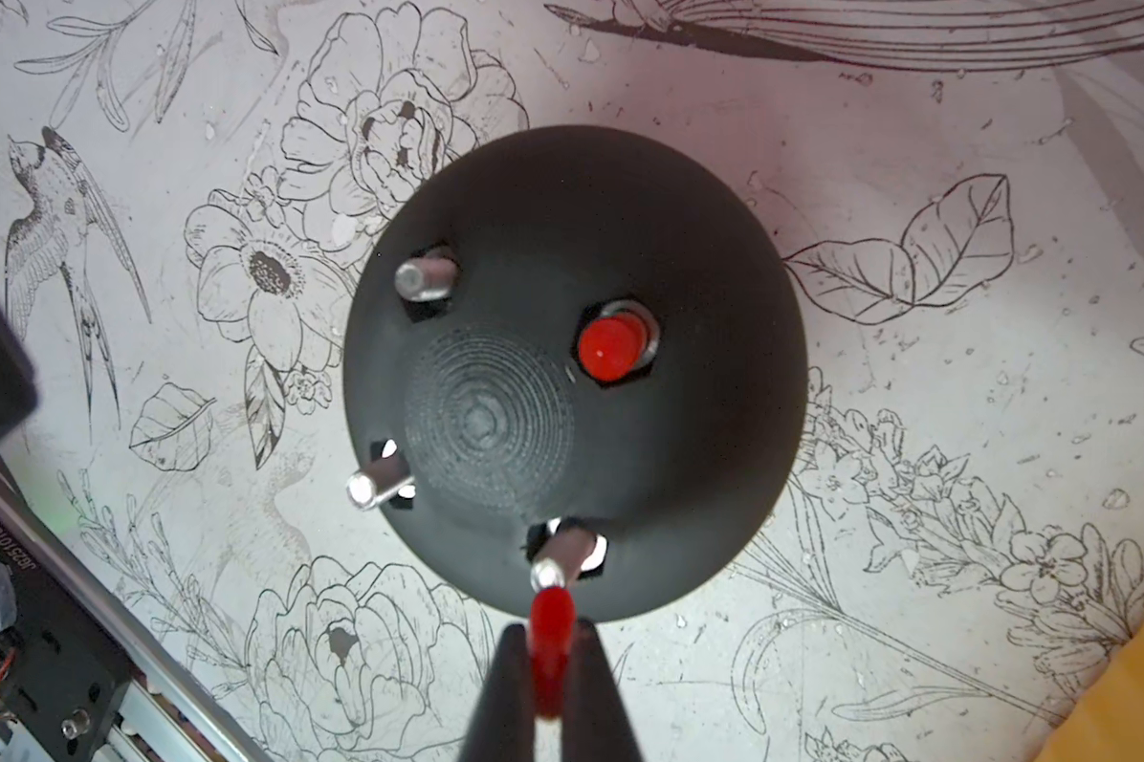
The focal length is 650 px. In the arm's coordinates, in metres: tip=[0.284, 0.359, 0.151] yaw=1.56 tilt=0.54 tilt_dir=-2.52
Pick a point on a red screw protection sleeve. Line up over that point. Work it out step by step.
Red screw protection sleeve: at (549, 653)
Spot straight below the gripper: (600, 573)
Offset right in the image ≈ 0.002 m
Offset up in the image ≈ 0.006 m (measured parallel to the ground, though from here the point appears below the landing spot)
Image right, in the arm's axes = (cos(yaw), sin(yaw)) = (cos(1.56), sin(1.56)) = (0.011, 1.000)
Image up, in the arm's axes = (-sin(yaw), cos(yaw)) = (-1.000, 0.011)
Move = offset right · image right + offset up · image up = 0.002 · (0.011, 1.000) + 0.006 · (-1.000, 0.011) = (-0.006, 0.002) m
Goal = tip + move = (0.284, 0.359) + (-0.006, 0.002) = (0.278, 0.361) m
Distance to move = √((-0.006)² + 0.002²) = 0.006 m
Lined up already (within 0.02 m)? 0.006 < 0.02, so yes
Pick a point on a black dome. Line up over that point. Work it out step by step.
Black dome: at (573, 370)
Spot straight below the gripper: (600, 573)
Offset right in the image ≈ -0.003 m
Offset up in the image ≈ 0.037 m
Image right, in the arm's axes = (cos(yaw), sin(yaw)) = (cos(1.56), sin(1.56)) = (0.011, 1.000)
Image up, in the arm's axes = (-sin(yaw), cos(yaw)) = (-1.000, 0.011)
Move = offset right · image right + offset up · image up = -0.003 · (0.011, 1.000) + 0.037 · (-1.000, 0.011) = (-0.037, -0.003) m
Goal = tip + move = (0.284, 0.359) + (-0.037, -0.003) = (0.247, 0.356) m
Distance to move = √((-0.037)² + (-0.003)²) = 0.037 m
Lined up already (within 0.02 m)? 0.037 ≥ 0.02, so no
